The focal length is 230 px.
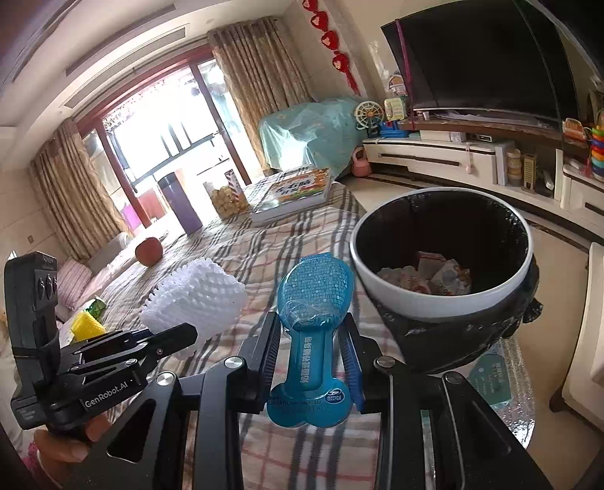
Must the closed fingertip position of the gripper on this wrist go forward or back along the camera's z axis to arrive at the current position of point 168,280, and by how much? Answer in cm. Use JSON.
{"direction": "forward", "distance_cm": 3.2}

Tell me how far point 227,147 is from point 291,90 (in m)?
1.041

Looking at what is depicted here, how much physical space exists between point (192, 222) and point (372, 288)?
60.6cm

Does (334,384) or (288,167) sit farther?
(288,167)

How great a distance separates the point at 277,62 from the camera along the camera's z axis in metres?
1.991

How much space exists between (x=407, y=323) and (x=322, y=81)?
112.35 inches

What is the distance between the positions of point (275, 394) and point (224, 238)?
44.9 cm

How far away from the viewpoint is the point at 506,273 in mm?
193

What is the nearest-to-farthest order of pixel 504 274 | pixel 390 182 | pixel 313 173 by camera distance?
1. pixel 504 274
2. pixel 313 173
3. pixel 390 182

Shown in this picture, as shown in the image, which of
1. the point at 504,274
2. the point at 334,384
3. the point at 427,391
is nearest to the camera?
the point at 427,391

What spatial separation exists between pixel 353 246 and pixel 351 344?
0.150 meters

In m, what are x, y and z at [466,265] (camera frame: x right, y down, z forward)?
(0.230, 0.010, 0.280)

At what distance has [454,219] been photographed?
269 millimetres

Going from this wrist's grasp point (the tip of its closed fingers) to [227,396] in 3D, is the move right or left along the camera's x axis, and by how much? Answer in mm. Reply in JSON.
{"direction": "left", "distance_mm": 25}

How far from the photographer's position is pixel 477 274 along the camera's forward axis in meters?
0.260

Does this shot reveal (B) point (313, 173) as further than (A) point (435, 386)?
Yes

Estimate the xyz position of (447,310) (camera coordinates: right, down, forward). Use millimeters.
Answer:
(103, 38, 145)

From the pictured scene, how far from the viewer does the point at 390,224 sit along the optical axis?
293 mm

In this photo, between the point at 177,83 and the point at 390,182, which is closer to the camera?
the point at 390,182

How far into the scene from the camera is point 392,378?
0.067 metres

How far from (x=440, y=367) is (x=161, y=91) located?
372.6cm

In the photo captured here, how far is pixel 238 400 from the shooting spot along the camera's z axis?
0.211 ft

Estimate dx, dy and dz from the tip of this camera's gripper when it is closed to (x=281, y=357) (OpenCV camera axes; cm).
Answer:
(-2.3, 4.9, 5.9)

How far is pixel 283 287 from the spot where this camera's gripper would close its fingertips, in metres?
0.025

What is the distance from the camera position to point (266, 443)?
0.423ft

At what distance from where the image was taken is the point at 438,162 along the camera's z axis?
3.907 ft

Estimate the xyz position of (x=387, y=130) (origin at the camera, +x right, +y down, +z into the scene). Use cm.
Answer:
(62.0, -98.1, 151.2)
